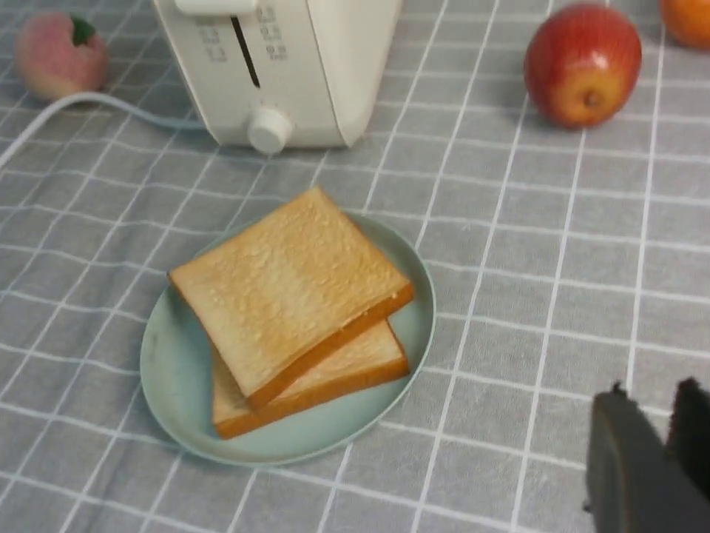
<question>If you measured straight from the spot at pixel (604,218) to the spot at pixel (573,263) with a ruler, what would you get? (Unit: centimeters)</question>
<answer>4.4cm</answer>
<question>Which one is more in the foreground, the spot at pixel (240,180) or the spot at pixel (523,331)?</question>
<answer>the spot at pixel (523,331)</answer>
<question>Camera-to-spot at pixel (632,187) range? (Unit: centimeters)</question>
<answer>45.5cm</answer>
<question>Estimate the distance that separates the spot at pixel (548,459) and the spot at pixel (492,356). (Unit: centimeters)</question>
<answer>7.0cm</answer>
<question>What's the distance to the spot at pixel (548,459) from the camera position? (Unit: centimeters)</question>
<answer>34.9cm</answer>
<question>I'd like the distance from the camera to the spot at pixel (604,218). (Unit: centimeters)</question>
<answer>44.3cm</answer>
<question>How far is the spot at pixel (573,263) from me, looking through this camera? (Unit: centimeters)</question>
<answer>42.6cm</answer>
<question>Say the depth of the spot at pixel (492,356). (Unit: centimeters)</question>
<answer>39.6cm</answer>
